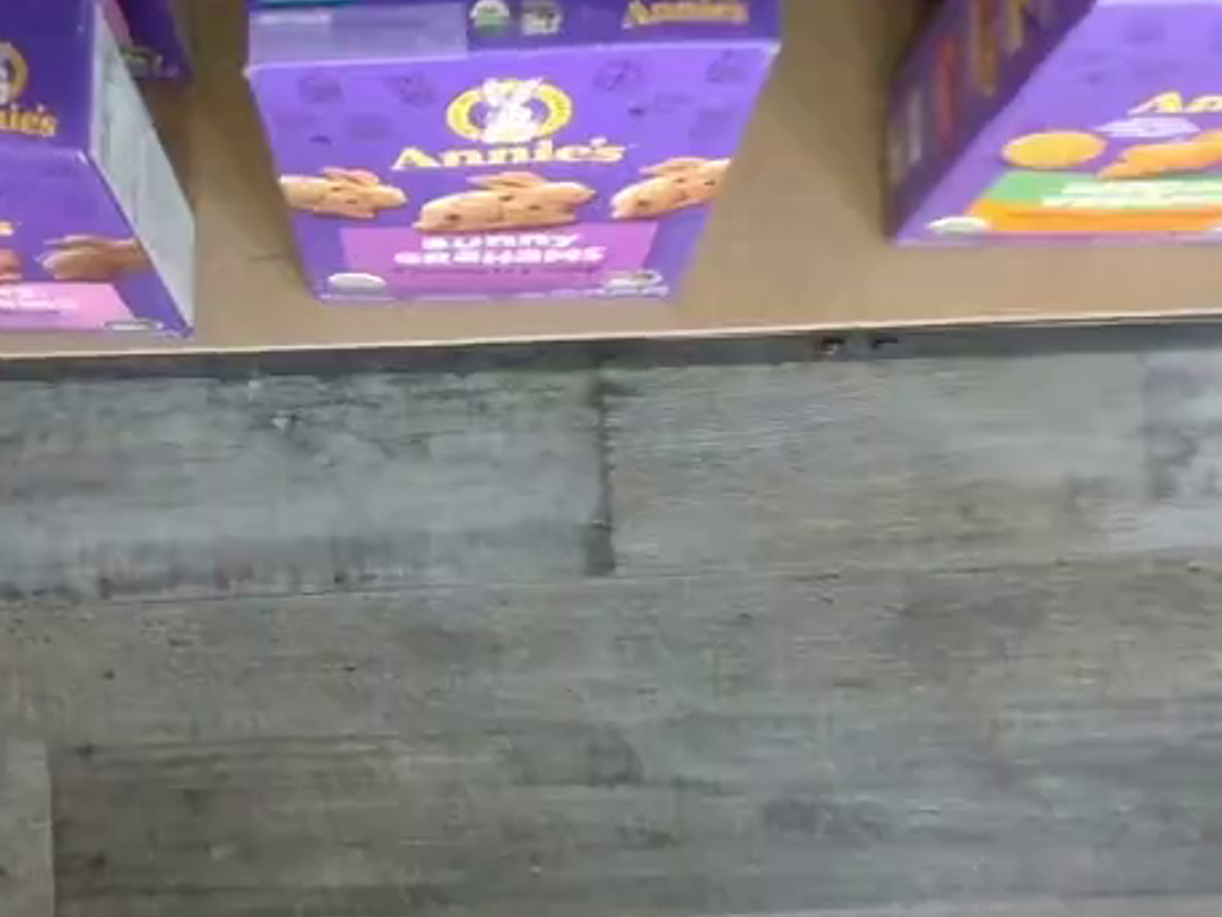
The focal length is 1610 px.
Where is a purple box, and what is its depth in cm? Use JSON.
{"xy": [523, 143], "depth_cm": 46.7}
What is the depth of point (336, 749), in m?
0.671
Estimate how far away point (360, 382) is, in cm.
68.7
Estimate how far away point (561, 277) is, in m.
0.585
